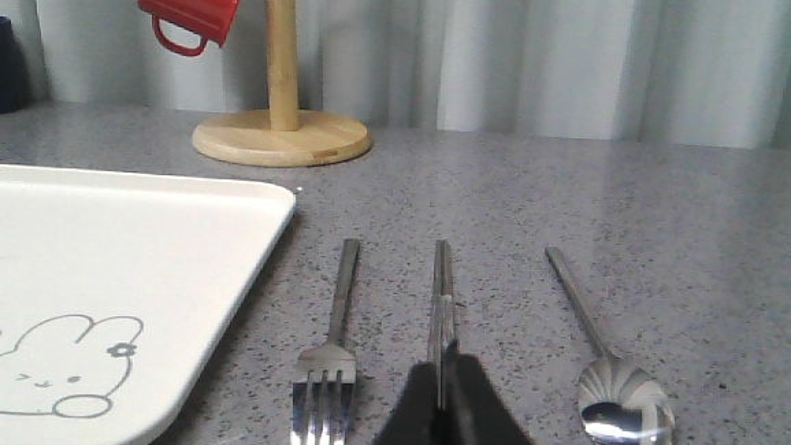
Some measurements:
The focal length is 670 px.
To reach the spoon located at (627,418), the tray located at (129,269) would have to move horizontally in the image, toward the right.
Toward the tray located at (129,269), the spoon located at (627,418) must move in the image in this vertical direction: up.
